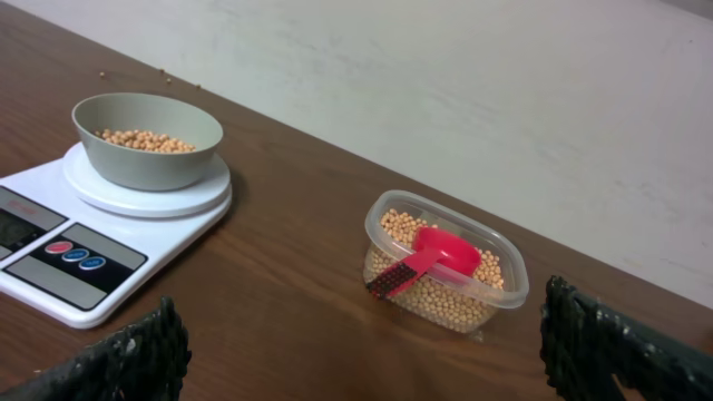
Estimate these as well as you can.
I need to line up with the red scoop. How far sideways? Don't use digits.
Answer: seventy-nine millimetres right
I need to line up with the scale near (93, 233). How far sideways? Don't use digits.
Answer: two hundred two millimetres left
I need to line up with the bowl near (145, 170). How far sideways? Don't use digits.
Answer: one hundred sixty-eight millimetres left
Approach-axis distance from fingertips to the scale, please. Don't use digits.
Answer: one hundred sixty-eight millimetres
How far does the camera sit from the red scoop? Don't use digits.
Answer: three hundred twenty-seven millimetres
